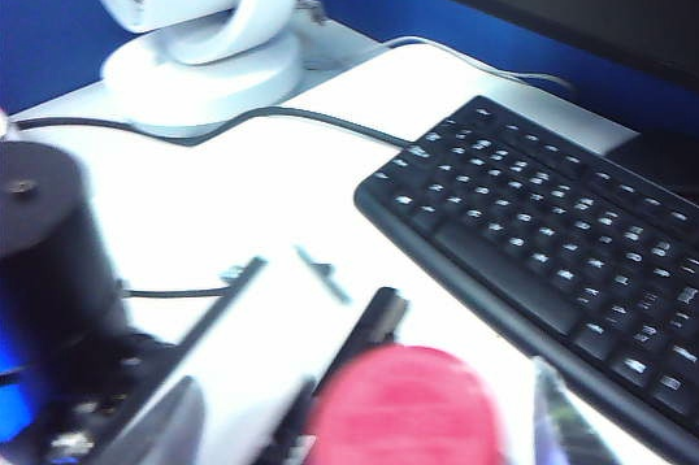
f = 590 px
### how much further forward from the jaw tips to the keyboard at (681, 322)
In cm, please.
Approximately 18.0 centimetres.

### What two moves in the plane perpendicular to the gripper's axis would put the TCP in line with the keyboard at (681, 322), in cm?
15.4 centimetres to the right, then 18.0 centimetres down.

